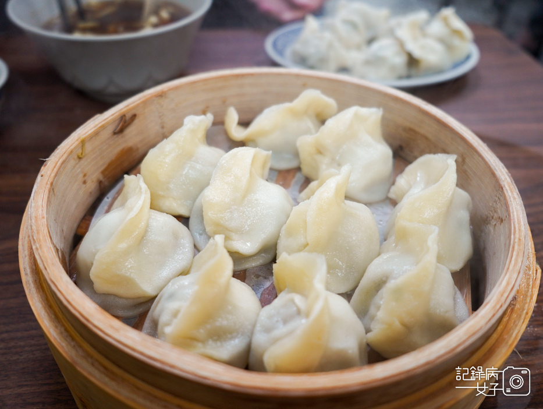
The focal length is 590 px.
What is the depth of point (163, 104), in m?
0.343
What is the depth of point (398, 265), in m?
0.266
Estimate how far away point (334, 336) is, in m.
0.236
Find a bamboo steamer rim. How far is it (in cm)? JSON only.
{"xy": [253, 378], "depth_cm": 20.8}
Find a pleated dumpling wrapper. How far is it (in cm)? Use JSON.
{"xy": [131, 253], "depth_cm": 27.3}
